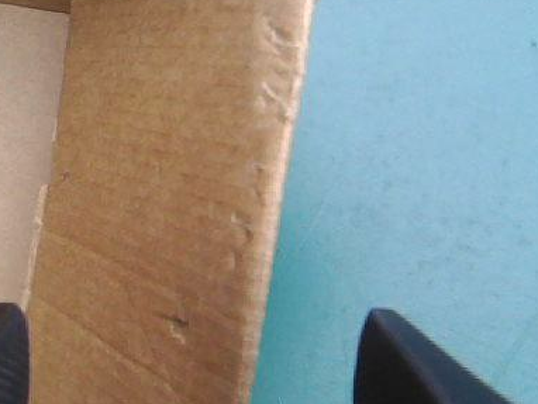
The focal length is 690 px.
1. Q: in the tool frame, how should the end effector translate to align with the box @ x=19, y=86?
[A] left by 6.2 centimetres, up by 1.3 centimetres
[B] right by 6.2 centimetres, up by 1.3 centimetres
A
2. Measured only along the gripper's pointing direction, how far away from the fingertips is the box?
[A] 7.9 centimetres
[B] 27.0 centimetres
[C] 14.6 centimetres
C
